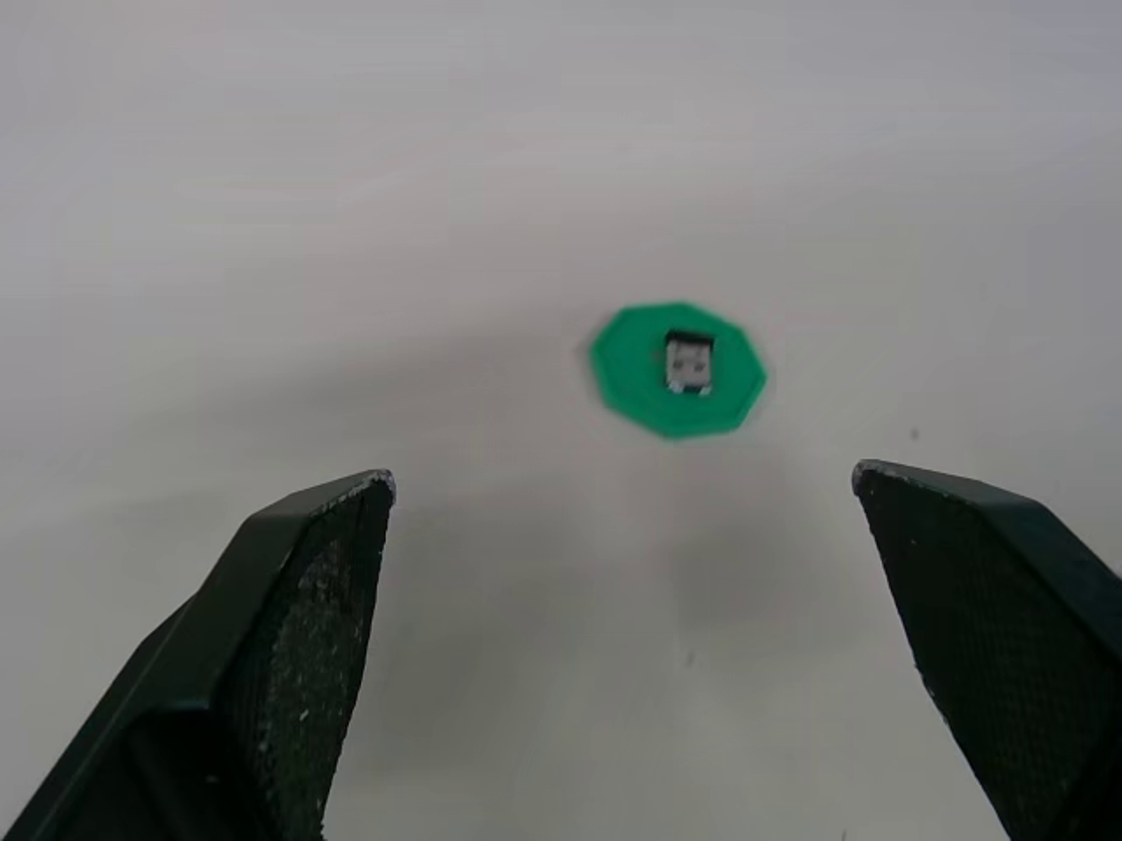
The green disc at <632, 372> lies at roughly 19.7 cm from the camera.
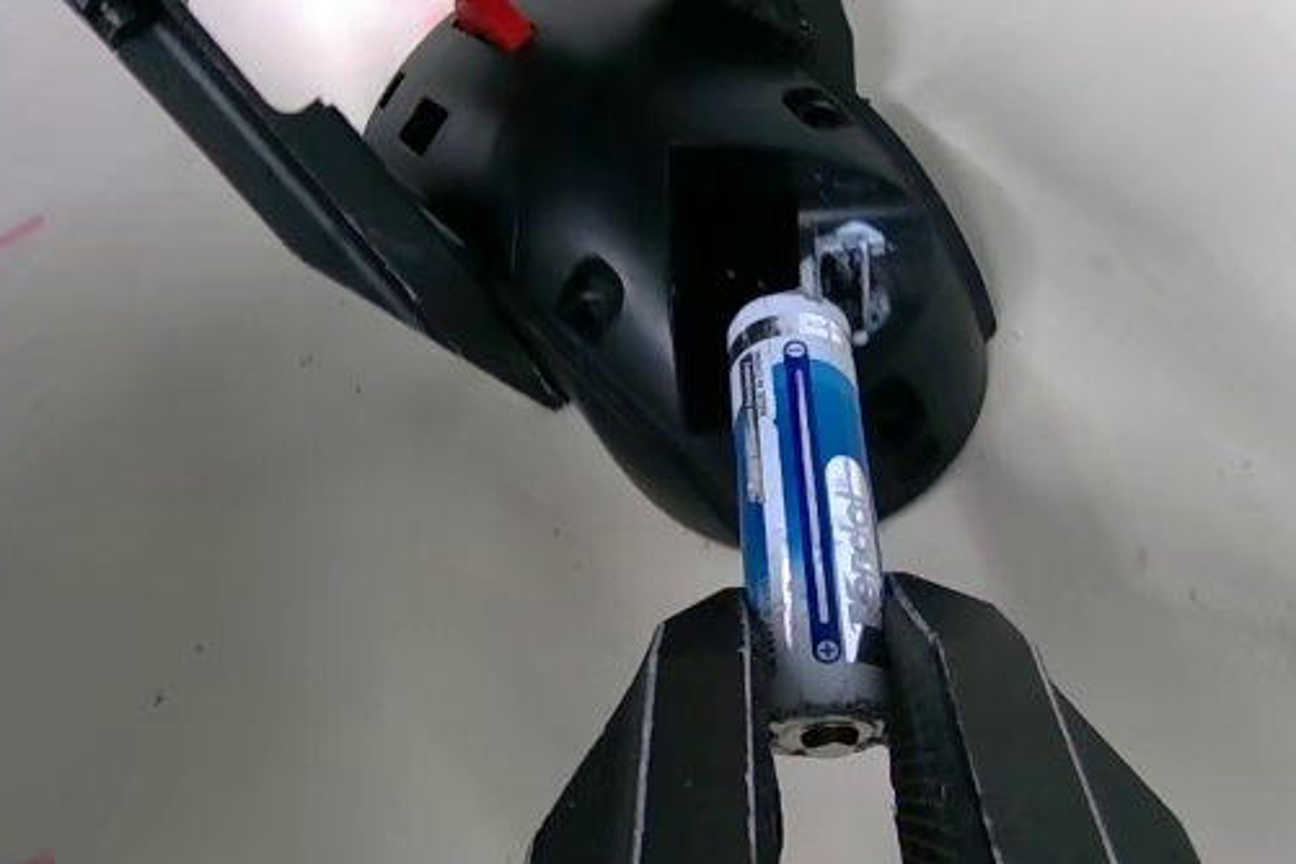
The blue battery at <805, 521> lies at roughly 9.7 cm from the camera.
